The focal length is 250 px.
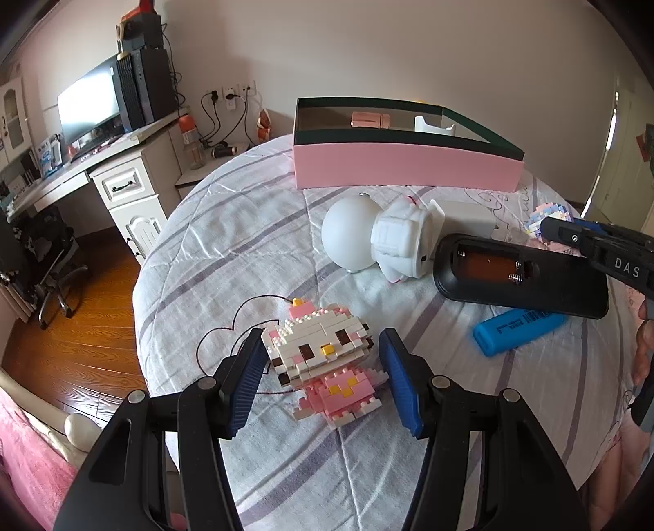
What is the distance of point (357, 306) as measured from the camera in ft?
0.458

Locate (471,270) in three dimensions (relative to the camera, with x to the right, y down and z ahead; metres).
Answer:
(0.090, 0.001, 0.132)

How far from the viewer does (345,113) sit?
37.9 centimetres

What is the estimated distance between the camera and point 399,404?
0.270ft

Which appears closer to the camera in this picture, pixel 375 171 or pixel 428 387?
pixel 428 387

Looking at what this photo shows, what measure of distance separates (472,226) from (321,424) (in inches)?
5.87

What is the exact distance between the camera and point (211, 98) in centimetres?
97.3

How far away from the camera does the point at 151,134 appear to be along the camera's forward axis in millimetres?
692

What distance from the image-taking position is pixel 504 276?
12.3cm

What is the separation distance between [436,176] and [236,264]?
21.5 cm

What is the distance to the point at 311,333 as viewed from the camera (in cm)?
9.7

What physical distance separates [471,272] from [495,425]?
0.098 meters

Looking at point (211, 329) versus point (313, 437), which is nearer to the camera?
point (313, 437)

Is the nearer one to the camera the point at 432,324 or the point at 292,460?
the point at 292,460

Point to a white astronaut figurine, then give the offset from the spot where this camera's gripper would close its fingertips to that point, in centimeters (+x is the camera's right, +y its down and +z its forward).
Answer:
(378, 237), offset (3.1, -5.1, 0.0)

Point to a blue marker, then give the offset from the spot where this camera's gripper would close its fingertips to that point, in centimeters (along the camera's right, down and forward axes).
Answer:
(517,331), offset (11.2, 0.1, -2.3)

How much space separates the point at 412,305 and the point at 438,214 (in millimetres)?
60

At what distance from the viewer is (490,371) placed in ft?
0.340

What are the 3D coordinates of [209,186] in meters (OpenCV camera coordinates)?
(-0.125, -0.093, 0.254)
